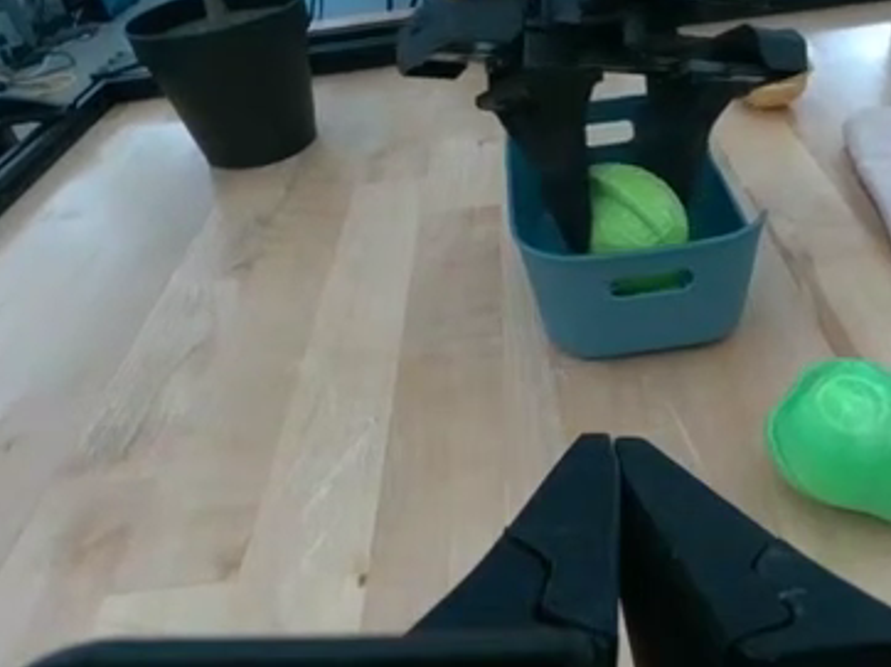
(1) Is the plant pot @ (232, 65) broader than 4.3 cm?
Solution: yes
(2) left or right: which way must the plant pot @ (232, 65) shift to be centred horizontally in the frame?
Solution: right
